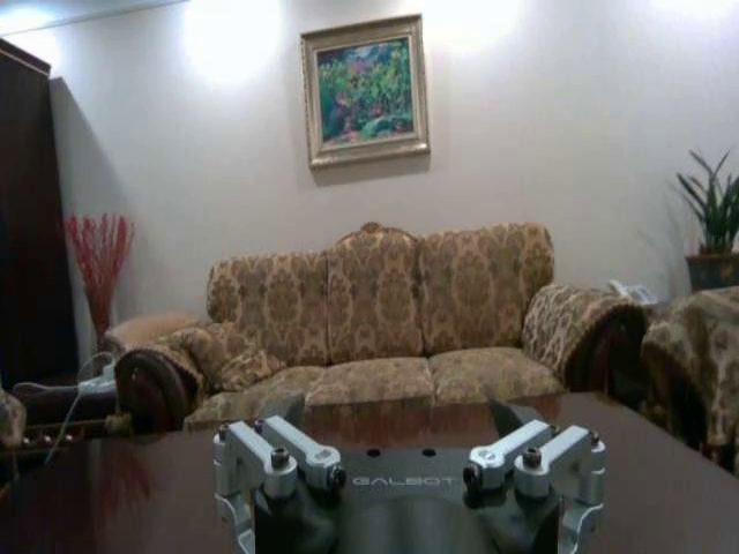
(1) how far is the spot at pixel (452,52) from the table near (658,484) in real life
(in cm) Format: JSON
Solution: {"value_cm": 223.9}
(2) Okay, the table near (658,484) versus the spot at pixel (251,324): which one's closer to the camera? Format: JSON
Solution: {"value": "table near (658,484)"}
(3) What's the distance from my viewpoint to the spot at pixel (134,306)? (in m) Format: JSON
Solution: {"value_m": 2.680}
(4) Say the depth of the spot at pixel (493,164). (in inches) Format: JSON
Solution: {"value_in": 96.1}
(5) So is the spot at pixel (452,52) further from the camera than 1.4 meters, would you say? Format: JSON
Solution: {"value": true}
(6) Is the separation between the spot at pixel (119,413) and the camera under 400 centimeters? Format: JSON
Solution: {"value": true}
